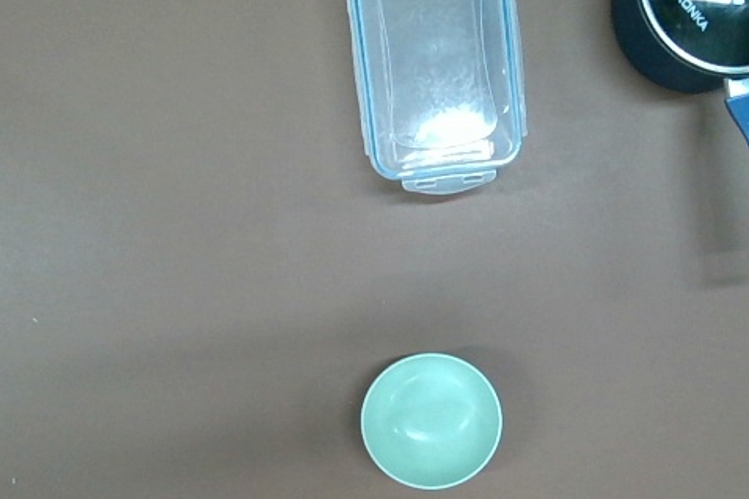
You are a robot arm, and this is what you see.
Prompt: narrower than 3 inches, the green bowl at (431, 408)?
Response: no

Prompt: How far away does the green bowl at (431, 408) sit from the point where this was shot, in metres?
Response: Roughly 0.620 metres.

